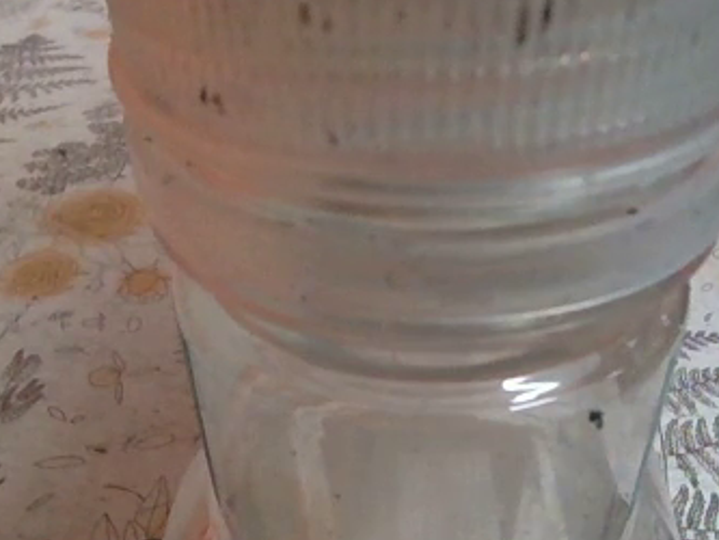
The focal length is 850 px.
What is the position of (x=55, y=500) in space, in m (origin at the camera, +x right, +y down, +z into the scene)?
(-0.078, 0.059, 0.218)

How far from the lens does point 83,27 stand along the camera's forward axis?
1.693 ft

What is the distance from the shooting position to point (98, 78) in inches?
17.69

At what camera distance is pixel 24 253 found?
0.313 meters

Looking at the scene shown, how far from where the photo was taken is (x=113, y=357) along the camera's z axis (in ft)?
0.867

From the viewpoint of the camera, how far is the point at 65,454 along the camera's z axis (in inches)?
9.08

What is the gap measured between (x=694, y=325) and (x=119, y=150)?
25.2cm

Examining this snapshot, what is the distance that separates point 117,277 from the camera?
0.300 meters

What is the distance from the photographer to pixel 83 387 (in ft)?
0.830

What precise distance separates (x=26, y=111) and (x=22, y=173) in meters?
0.066

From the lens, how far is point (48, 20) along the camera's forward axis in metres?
0.526

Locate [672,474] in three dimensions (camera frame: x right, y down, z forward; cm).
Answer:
(8.5, 5.5, 22.2)

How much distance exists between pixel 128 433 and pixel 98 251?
0.318 ft

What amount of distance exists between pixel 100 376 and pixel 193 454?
4.6 centimetres
